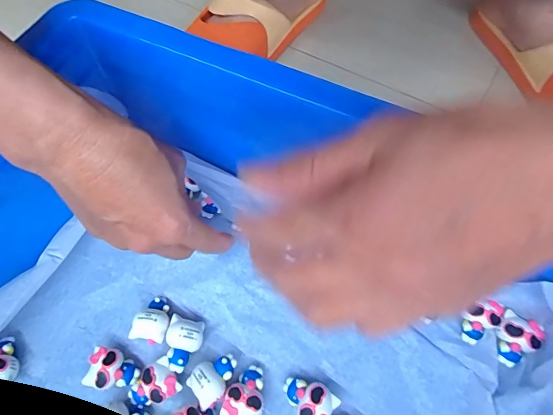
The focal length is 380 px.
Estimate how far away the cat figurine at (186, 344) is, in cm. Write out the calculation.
Opposite edges: (190, 319), (174, 371)
Physical size: about 3.9 cm
Size in pixels = sqrt((190 - 174)^2 + (371 - 319)^2) = 54 px
Distance = focal length * physical size / size in pixels = 380 * 3.9 / 54 = 27.4 cm
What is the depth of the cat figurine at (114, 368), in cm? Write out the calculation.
Opposite edges: (84, 375), (139, 375)
Physical size: about 3.8 cm
Size in pixels = 139 - 84 = 55 px
Distance = focal length * physical size / size in pixels = 380 * 3.8 / 55 = 26.3 cm
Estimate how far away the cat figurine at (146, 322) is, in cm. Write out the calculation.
Opposite edges: (157, 296), (157, 343)
Physical size: about 3.5 cm
Size in pixels = 343 - 296 = 47 px
Distance = focal length * physical size / size in pixels = 380 * 3.5 / 47 = 28.3 cm
